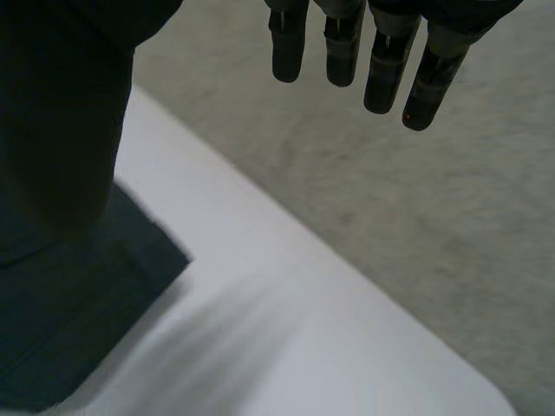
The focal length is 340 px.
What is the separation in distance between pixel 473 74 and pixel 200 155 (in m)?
0.531

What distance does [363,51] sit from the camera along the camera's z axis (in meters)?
0.629

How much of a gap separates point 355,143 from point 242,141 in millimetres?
252

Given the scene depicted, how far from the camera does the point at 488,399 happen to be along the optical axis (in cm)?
58.1

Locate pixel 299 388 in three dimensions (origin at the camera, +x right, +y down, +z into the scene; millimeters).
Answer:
(27, 200, 370)

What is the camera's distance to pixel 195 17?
76.1 centimetres

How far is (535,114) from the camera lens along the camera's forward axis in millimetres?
539

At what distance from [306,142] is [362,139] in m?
0.114

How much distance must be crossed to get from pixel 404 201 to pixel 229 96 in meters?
0.434

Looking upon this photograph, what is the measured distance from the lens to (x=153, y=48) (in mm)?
824

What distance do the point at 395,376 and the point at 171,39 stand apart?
2.690 ft

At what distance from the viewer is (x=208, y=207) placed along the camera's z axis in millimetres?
575

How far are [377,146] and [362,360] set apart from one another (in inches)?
14.91

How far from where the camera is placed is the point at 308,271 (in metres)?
0.585

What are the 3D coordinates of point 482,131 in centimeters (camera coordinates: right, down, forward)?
(35.2, -12.5, 57.2)

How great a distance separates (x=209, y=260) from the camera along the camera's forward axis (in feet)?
1.539

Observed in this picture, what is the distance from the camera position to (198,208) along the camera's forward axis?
1.823 feet

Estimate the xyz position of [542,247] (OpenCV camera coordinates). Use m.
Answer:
(0.448, 0.071, 0.565)

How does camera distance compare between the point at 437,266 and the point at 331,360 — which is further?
the point at 437,266

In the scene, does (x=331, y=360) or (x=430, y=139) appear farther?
(x=430, y=139)
